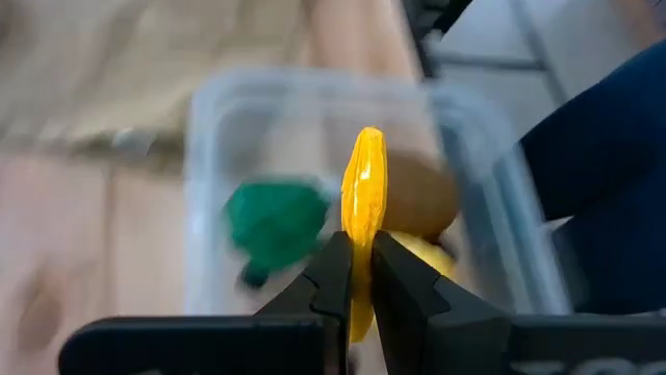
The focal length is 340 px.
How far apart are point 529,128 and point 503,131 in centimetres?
168.7

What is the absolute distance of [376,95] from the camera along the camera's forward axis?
7.38 inches

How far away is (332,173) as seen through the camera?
0.231m

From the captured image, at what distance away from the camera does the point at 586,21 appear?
2.169 metres

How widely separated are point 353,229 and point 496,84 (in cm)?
185.3

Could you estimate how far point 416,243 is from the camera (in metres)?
0.182

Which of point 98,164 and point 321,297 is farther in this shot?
point 98,164

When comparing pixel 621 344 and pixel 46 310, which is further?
pixel 46 310

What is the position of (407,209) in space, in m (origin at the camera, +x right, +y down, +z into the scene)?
(0.040, 0.011, 0.189)

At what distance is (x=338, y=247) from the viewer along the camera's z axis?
92mm

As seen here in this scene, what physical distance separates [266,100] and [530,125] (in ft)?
5.881

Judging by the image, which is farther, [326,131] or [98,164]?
[326,131]

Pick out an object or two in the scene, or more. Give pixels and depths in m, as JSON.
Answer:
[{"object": "brown ball", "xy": [416, 196], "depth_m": 0.190}, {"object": "thin yellow-orange stick", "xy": [363, 198], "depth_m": 0.102}, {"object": "lemon", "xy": [435, 256], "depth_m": 0.180}, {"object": "box", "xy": [204, 156], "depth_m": 0.141}]

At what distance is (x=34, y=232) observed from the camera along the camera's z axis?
17.1 cm

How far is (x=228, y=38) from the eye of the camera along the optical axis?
0.242m

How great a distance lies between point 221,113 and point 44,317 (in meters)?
0.130

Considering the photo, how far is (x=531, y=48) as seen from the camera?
6.201 ft

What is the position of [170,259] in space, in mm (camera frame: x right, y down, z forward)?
(-91, 38, 185)
